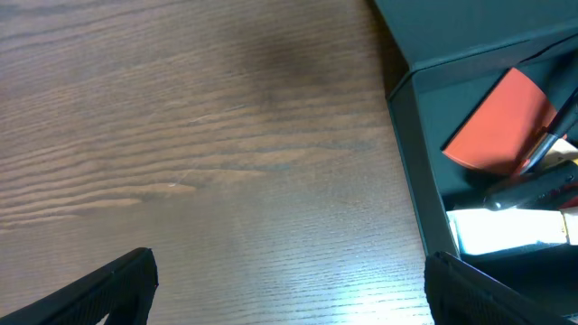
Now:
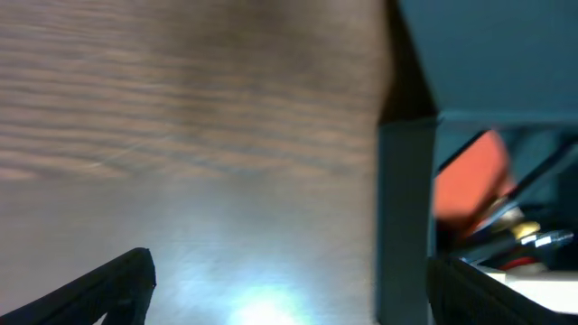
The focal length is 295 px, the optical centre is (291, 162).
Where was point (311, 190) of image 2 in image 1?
[339, 170]
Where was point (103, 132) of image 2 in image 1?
[174, 160]
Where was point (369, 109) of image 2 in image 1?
[376, 86]
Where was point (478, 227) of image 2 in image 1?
[524, 168]
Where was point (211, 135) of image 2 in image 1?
[247, 144]
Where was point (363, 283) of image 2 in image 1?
[413, 247]
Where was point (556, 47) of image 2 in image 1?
out of view
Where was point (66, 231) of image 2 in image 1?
[164, 236]
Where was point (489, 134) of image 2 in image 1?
[512, 71]
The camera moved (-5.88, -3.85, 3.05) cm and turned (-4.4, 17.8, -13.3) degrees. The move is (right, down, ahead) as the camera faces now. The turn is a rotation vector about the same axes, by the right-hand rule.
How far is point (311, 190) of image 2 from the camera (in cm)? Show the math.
In image 1: (339, 170)
Lens distortion: small
Corrected for the turn = (339, 170) rotated by (4.4, -17.8, 13.3) degrees = (247, 148)
Parallax in x = 247 - 311 = -64 px
Pixels from centre = 247 - 291 = -44 px
Depth = (focal length * move right - pixels from centre * move ahead) / parallax = (295 * (-5.88) - (-44) * 3.05) / (-64) = (-1734.6 - (-134.2)) / (-64) = -1600.4 / (-64) = 25.0 cm
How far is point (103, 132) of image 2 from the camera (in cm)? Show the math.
In image 1: (174, 160)
Lens distortion: small
Corrected for the turn = (174, 160) rotated by (4.4, -17.8, 13.3) degrees = (55, 90)
Parallax in x = 55 - 103 = -48 px
Pixels from centre = 55 - 291 = -236 px
Depth = (focal length * move right - pixels from centre * move ahead) / parallax = (295 * (-5.88) - (-236) * 3.05) / (-48) = (-1734.6 - (-719.8)) / (-48) = -1014.8 / (-48) = 21.1 cm
